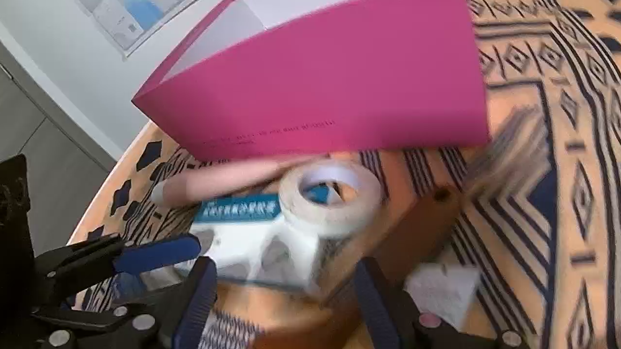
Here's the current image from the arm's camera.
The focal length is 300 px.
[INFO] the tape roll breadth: 6 centimetres
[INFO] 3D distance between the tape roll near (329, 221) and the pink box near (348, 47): 9 centimetres
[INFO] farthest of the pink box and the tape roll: the tape roll
